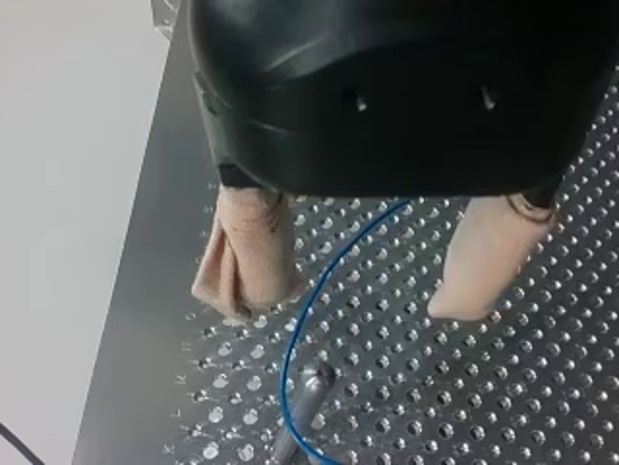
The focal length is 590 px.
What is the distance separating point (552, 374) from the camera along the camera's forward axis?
15.10 inches

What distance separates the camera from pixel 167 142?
0.44 meters

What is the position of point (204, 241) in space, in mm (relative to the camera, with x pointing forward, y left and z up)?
(402, 71, -6)

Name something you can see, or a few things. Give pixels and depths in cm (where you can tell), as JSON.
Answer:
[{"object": "blue cable", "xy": [300, 314]}, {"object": "metal post", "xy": [308, 392], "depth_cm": 20.6}]

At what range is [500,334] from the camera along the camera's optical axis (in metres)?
0.39

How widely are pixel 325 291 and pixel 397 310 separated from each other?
5.0 cm

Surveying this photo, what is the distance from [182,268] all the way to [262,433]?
11.8 centimetres

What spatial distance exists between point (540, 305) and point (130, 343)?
0.28 metres

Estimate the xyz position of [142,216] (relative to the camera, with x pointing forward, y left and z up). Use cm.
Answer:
(40.5, 11.3, 1.1)

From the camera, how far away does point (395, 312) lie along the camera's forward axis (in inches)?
15.42

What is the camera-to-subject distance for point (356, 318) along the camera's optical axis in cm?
38.6

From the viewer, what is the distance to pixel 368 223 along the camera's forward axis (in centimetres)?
42.4

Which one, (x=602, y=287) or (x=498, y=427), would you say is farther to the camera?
(x=602, y=287)

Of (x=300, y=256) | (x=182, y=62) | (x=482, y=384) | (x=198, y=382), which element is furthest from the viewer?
(x=182, y=62)

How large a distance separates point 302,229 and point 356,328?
8.1 cm

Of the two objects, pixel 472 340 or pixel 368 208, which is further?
pixel 368 208

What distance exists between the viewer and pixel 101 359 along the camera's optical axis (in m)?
0.35

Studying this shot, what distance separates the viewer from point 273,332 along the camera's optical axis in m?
0.37
